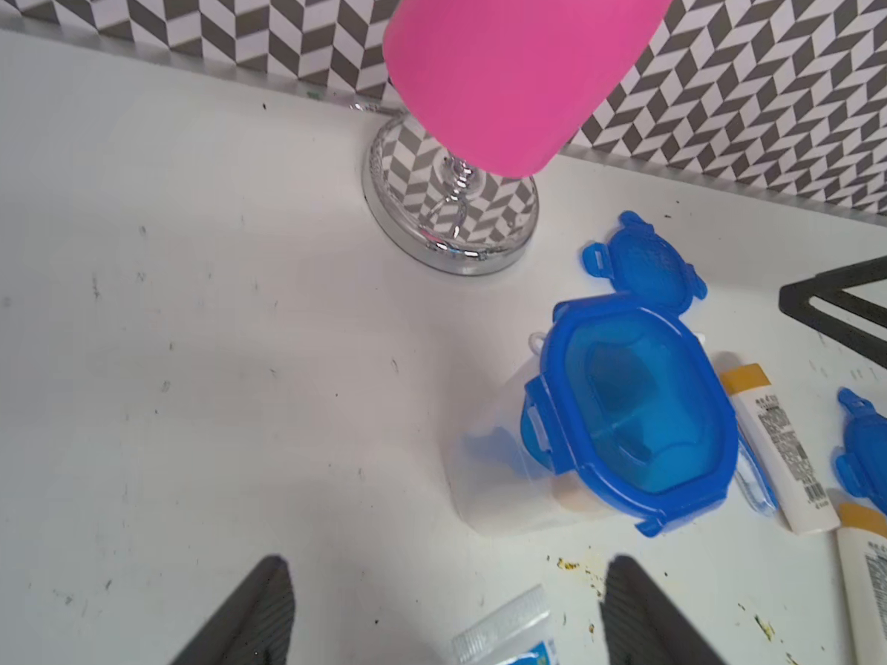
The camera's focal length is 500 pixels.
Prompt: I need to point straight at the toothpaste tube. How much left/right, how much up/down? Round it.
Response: right: 2 inches / down: 8 inches

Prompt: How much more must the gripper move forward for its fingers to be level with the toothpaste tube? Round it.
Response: roughly 4 inches

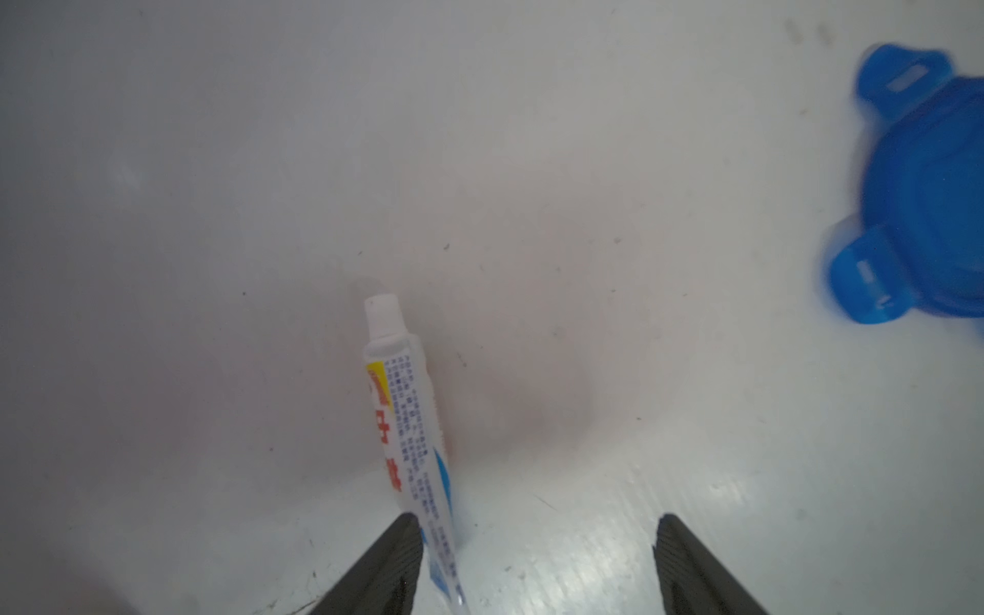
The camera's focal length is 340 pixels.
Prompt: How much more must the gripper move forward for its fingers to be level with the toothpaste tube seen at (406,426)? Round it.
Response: roughly 1 inch

